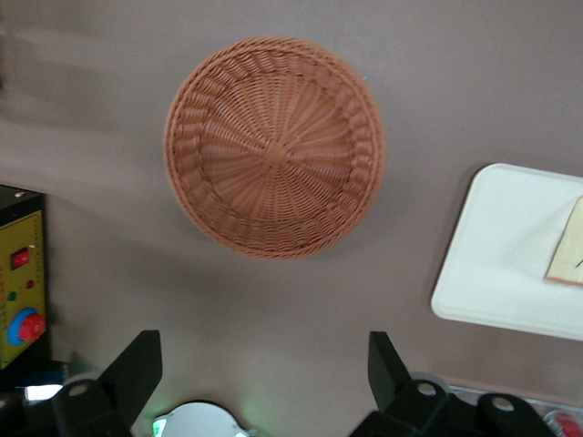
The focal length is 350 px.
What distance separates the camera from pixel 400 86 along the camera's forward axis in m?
0.483

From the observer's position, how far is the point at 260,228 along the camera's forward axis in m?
0.536

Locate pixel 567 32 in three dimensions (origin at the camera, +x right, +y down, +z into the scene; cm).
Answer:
(35.2, -24.6, 45.6)

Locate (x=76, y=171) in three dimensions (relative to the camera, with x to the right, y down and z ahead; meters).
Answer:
(-0.332, -0.079, 0.537)

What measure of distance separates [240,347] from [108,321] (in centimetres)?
23.8

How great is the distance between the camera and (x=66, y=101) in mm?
503

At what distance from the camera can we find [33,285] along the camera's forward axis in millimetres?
560

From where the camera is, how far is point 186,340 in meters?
0.636

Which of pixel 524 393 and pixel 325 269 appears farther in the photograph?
pixel 524 393

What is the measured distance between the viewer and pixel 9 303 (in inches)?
20.28

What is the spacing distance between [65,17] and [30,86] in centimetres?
10.9

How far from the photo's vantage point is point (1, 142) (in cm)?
52.6

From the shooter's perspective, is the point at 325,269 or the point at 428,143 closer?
the point at 428,143

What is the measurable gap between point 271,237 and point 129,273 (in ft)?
0.849

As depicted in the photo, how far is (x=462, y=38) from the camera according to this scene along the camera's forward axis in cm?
46.1

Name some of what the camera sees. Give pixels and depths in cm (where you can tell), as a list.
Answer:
- sandwich (570, 254)
- tray (501, 264): 56.5 cm

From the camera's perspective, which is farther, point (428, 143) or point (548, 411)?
point (548, 411)

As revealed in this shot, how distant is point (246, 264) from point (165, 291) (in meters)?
0.152
